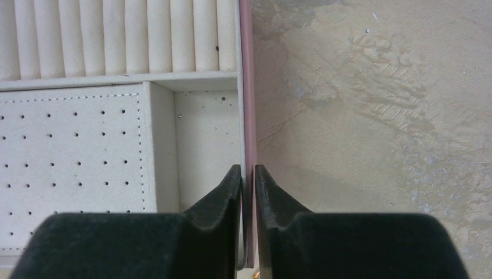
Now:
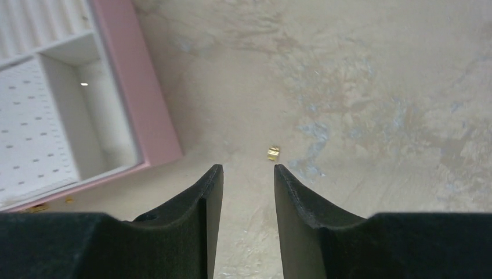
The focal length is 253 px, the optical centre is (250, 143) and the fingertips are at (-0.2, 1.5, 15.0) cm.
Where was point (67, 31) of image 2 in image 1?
[190, 60]
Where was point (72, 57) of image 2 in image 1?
[180, 87]
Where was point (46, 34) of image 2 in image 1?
[163, 57]
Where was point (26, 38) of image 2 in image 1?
[136, 57]
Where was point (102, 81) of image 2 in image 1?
[202, 118]
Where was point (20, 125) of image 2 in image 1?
[101, 163]
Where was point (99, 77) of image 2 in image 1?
[200, 113]
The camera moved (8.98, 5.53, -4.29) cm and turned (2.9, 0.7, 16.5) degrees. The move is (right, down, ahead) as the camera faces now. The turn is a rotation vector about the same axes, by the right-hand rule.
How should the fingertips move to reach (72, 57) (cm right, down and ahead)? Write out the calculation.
Match in image 1: (180, 87)
Lens distortion: small
With the camera's turn undone = (180, 87) rotated by (-2.9, -0.7, -16.5) degrees = (166, 122)
Disparity in x = 166 - 72 = 94 px
Pixels from centre = 166 - 250 = -84 px
Depth = (focal length * move right - pixels from centre * move ahead) / disparity = (253 * 8.98 - (-84) * (-4.29)) / 94 = (2271.94 - 360.36) / 94 = 1911.58 / 94 = 20.3 cm
Right of the camera ~ -14.6 cm
Down from the camera ~ -7.0 cm
From the fingertips = (right, down, depth) - fingertips = (-14.6, -7.0, 20.3) - (-0.2, 1.5, 15.0) = (-14.4, -8.5, 5.3) cm
If I closed now, would that point be between the fingertips? no
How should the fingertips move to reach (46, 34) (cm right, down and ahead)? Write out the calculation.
Match in image 1: (163, 57)
Lens distortion: small
With the camera's turn undone = (163, 57) rotated by (-2.9, -0.7, -16.5) degrees = (142, 99)
Disparity in x = 142 - 46 = 96 px
Pixels from centre = 142 - 250 = -108 px
Depth = (focal length * move right - pixels from centre * move ahead) / disparity = (253 * 8.98 - (-108) * (-4.29)) / 96 = (2271.94 - 463.32) / 96 = 1808.62 / 96 = 18.8 cm
Right of the camera ~ -15.4 cm
Down from the camera ~ -8.3 cm
From the fingertips = (right, down, depth) - fingertips = (-15.4, -8.3, 18.8) - (-0.2, 1.5, 15.0) = (-15.2, -9.8, 3.8) cm
If I closed now, would that point be between the fingertips? no
